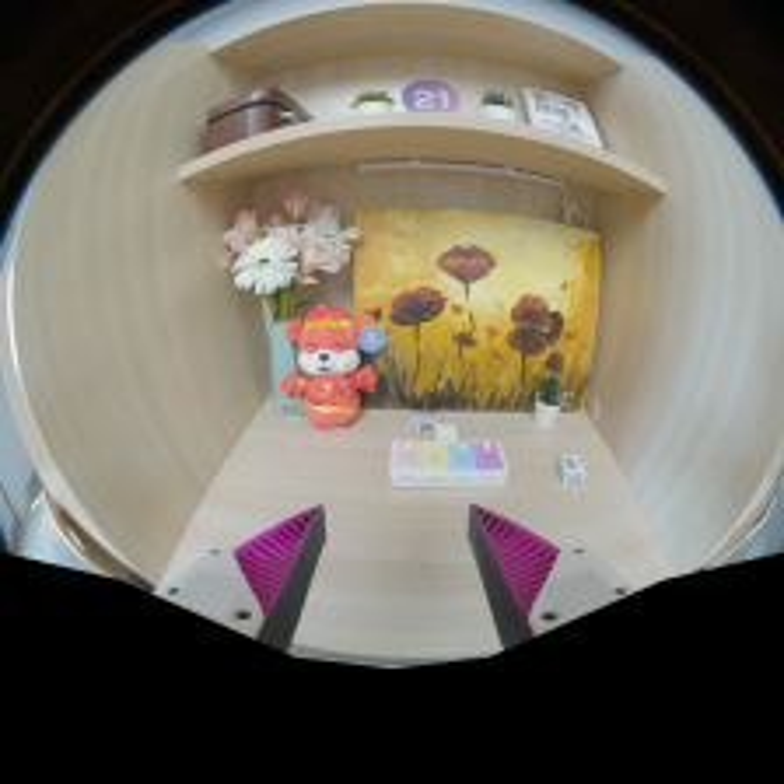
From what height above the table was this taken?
36.7 cm
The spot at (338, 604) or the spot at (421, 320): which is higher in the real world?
The spot at (421, 320)
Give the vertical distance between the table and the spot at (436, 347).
13.4 cm
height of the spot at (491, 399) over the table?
3.3 cm
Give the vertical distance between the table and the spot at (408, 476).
2.9 cm
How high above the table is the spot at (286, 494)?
0.0 cm
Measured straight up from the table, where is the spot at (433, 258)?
29.6 cm
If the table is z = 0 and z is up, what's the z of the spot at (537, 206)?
41.9 cm
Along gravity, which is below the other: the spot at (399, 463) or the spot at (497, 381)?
The spot at (399, 463)
